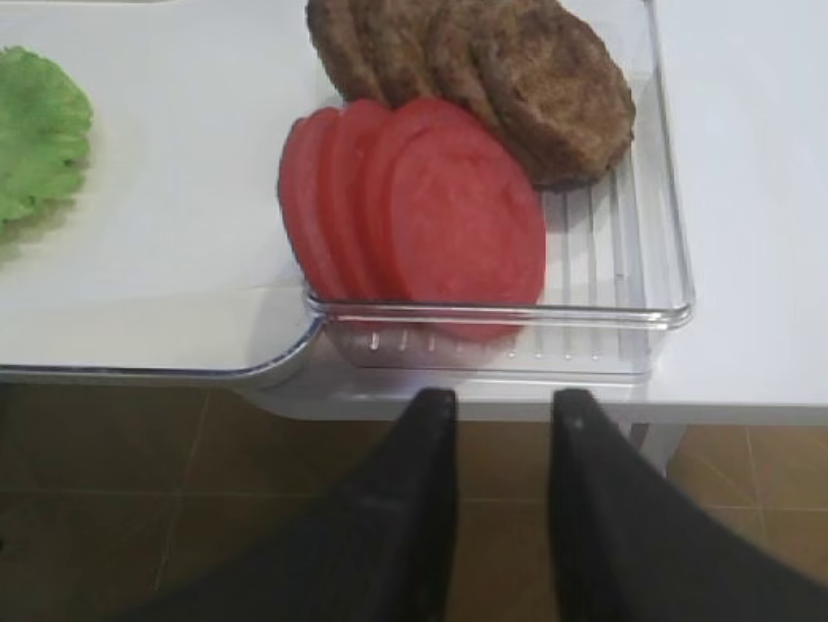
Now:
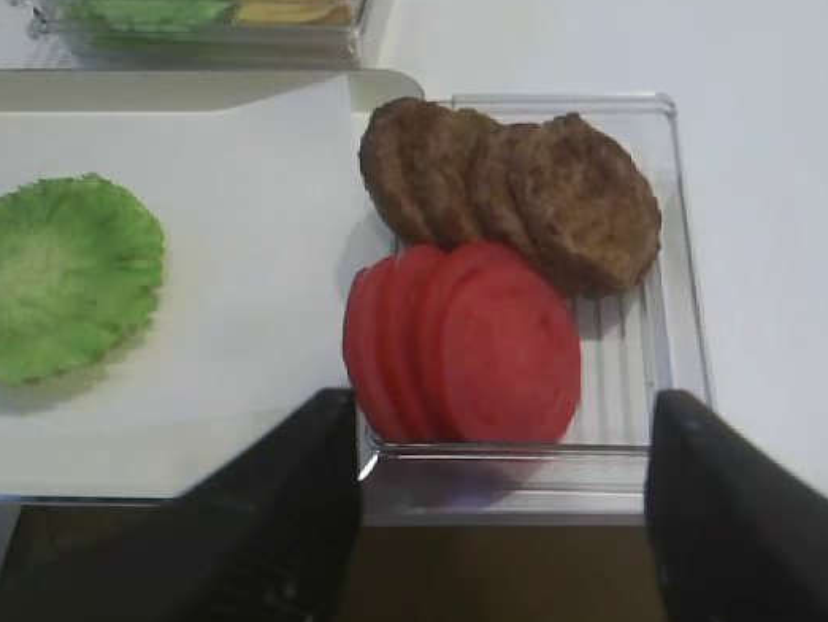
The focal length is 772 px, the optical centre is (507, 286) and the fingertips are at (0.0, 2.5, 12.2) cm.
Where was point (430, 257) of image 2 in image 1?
[380, 115]
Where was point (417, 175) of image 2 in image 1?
[372, 36]
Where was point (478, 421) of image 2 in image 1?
[430, 285]
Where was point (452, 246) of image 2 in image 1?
[405, 102]
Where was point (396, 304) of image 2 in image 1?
[339, 157]
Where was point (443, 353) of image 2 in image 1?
[391, 209]
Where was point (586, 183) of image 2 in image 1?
[555, 61]
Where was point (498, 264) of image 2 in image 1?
[457, 127]
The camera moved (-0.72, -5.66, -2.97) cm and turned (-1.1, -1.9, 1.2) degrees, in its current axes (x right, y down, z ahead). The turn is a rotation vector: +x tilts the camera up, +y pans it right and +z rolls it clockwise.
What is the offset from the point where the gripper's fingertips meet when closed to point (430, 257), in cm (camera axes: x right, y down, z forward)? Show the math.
In image 1: (380, 115)
Lens distortion: small
Without the rotation = (380, 115) rotated by (1.1, 1.9, -1.2) degrees = (402, 103)
Disparity in y = 103 - 257 = -154 px
Pixels from centre = 103 - 286 = -183 px
Depth = (focal length * move down - pixels from centre * move ahead) / disparity = (772 * (-5.66) - (-183) * (-2.97)) / (-154) = (-4369.52 - 543.51) / (-154) = -4913.03 / (-154) = 31.9 cm
Right of the camera = (x - centre x) * depth / focal length = (430 - 507) * 31.9 / 772 = -3.2 cm
Down from the camera = (y - centre y) * depth / focal length = (257 - 286) * 31.9 / 772 = -1.2 cm
Offset = (right, down, depth) - fingertips = (-3.2, -1.2, 31.9) - (0.0, 2.5, 12.2) = (-3.2, -3.7, 19.7) cm
Between the fingers? no
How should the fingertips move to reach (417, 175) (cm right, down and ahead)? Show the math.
In image 1: (372, 36)
Lens distortion: small
Without the rotation = (372, 36) rotated by (1.1, 1.9, -1.2) degrees = (392, 24)
Disparity in y = 24 - 175 = -151 px
Pixels from centre = 24 - 286 = -262 px
Depth = (focal length * move down - pixels from centre * move ahead) / disparity = (772 * (-5.66) - (-262) * (-2.97)) / (-151) = (-4369.52 - 778.14) / (-151) = -5147.66 / (-151) = 34.1 cm
Right of the camera = (x - centre x) * depth / focal length = (417 - 507) * 34.1 / 772 = -4.0 cm
Down from the camera = (y - centre y) * depth / focal length = (175 - 286) * 34.1 / 772 = -4.9 cm
Offset = (right, down, depth) - fingertips = (-4.0, -4.9, 34.1) - (0.0, 2.5, 12.2) = (-4.0, -7.4, 21.9) cm
Between the fingers? no
